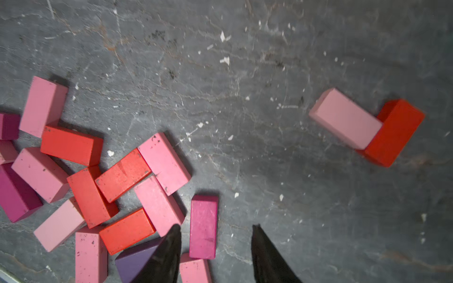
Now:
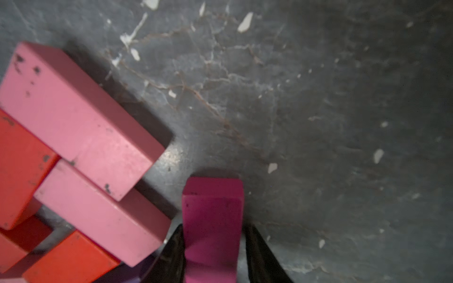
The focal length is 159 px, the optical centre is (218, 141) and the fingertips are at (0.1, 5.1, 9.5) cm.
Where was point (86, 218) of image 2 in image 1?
[150, 202]
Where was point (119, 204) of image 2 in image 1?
[167, 197]
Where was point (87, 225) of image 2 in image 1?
[149, 206]
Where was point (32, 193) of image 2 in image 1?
[132, 186]
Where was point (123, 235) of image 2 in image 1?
[163, 215]
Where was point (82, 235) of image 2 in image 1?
[144, 211]
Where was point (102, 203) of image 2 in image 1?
[160, 196]
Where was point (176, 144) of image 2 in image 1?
[196, 176]
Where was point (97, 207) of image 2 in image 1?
[157, 197]
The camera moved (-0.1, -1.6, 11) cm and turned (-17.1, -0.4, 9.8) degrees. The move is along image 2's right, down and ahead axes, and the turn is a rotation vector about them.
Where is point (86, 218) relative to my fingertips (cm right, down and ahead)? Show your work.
Match in image 1: (150, 202)
Lens distortion: small
Without the rotation = (150, 202) rotated by (17.1, 0.4, -9.8) degrees = (163, 161)
Parallax in x = 163 − 86 = 77 px
Pixels from centre = 163 − 218 = -55 px
Depth = (focal length × move right − pixels from centre × move ahead) ÷ parallax = (159 × (-0.1) − (-55) × 11) ÷ 77 = (-15.9 − (-605)) ÷ 77 = 589.1 ÷ 77 = 7.7 cm
Right of the camera ≈ -6.3 cm
Down from the camera ≈ 3.5 cm
From the fingertips = (right, down, depth) − fingertips = (-6.3, 3.5, 7.7) − (0.1, 5.1, 9.5) = (-6.4, -1.6, -1.8) cm
Between the fingers? no
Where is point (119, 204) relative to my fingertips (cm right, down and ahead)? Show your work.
Match in image 1: (167, 197)
Lens distortion: small
Without the rotation = (167, 197) rotated by (17.1, 0.4, -9.8) degrees = (177, 155)
Parallax in x = 177 − 119 = 58 px
Pixels from centre = 177 − 218 = -41 px
Depth = (focal length × move right − pixels from centre × move ahead) ÷ parallax = (159 × (-0.1) − (-41) × 11) ÷ 58 = (-15.9 − (-451)) ÷ 58 = 435.1 ÷ 58 = 7.5 cm
Right of the camera ≈ -4.6 cm
Down from the camera ≈ 2.7 cm
From the fingertips = (right, down, depth) − fingertips = (-4.6, 2.7, 7.5) − (0.1, 5.1, 9.5) = (-4.7, -2.4, -2.0) cm
Between the fingers? no
